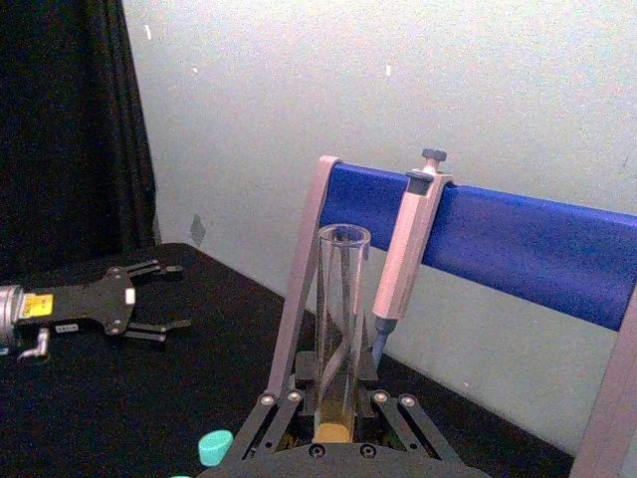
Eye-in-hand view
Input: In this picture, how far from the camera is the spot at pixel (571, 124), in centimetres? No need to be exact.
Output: 33 cm
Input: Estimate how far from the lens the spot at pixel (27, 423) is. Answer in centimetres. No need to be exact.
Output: 40 cm
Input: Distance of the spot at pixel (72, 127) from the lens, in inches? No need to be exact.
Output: 34 in
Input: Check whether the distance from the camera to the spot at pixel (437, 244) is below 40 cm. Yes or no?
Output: yes
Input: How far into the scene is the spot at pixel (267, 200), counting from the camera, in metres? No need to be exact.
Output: 0.66 m
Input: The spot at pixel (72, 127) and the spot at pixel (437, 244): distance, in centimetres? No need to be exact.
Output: 88 cm
